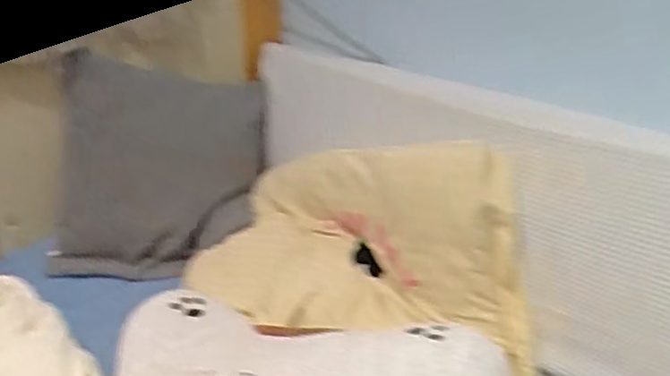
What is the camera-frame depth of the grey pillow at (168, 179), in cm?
107.9
